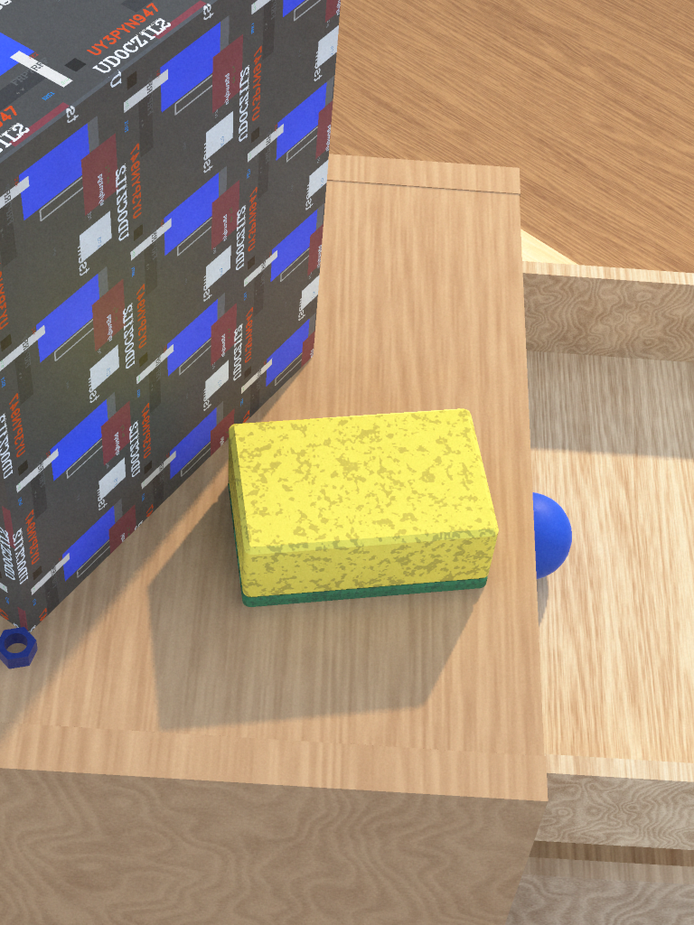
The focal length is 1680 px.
### Estimate the distance between the camera and the nut at (14, 639). Use centimeters. Round it. Reply in plain English.
Close to 62 cm.

### Please give distance of the nut at (14, 639) from the sponge at (359, 507). Use centimeters. Round it. Reply in plain English.
It comes to 14 cm.

### Range to the sponge at (359, 507), in centimeters? Round it. Reply in plain English.
Around 62 cm.

